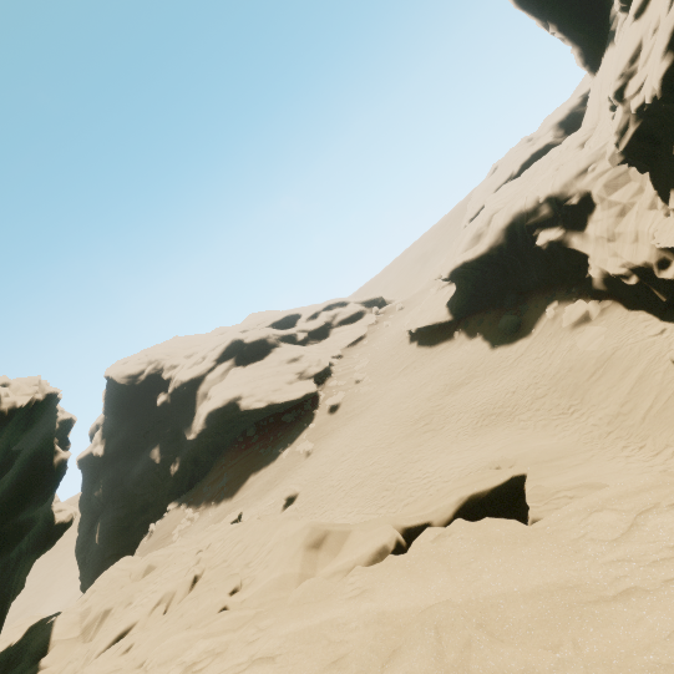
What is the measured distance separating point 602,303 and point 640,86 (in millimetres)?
10954

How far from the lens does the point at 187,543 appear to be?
641 inches

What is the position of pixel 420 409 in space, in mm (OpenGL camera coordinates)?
(5888, -5026, -27781)

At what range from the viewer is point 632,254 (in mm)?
17770

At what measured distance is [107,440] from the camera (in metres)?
57.3

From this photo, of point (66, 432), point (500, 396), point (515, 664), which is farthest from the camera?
point (500, 396)

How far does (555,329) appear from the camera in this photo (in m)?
23.6

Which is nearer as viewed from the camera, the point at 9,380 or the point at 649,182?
the point at 9,380

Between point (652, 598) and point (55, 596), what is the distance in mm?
101526

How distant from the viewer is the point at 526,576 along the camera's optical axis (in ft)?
12.5

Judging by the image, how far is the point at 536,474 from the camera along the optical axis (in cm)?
1554

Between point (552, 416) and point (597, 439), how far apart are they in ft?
9.70

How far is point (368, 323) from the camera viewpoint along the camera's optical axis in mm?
56589

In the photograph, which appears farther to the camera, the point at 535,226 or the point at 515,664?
the point at 535,226

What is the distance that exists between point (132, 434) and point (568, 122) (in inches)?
2492

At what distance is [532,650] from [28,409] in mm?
15907

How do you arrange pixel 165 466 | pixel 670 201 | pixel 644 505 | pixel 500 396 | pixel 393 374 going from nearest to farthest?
1. pixel 644 505
2. pixel 670 201
3. pixel 500 396
4. pixel 393 374
5. pixel 165 466

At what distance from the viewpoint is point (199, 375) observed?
50807 millimetres

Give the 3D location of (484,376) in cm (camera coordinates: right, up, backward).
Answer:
(990, -265, -2649)

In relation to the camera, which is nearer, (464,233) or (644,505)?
(644,505)

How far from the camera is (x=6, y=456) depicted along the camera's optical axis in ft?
45.1

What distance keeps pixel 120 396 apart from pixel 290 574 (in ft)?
184

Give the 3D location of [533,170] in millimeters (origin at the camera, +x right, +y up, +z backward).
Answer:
(15243, 12905, -30153)
